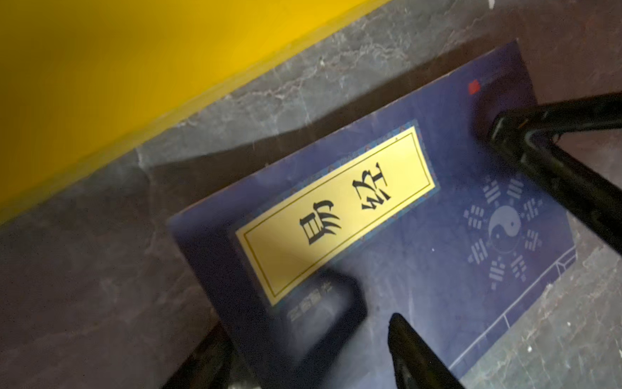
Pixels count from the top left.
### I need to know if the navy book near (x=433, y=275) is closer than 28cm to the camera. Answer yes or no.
yes

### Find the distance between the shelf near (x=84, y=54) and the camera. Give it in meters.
Close to 0.079m.

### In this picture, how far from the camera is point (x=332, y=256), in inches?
Its depth is about 3.8in.

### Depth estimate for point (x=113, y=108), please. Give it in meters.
Roughly 0.081m from the viewpoint.

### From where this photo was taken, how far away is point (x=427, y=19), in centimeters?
Roughly 13.3cm from the viewpoint.

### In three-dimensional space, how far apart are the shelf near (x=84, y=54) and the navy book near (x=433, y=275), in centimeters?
It comes to 16.0cm.

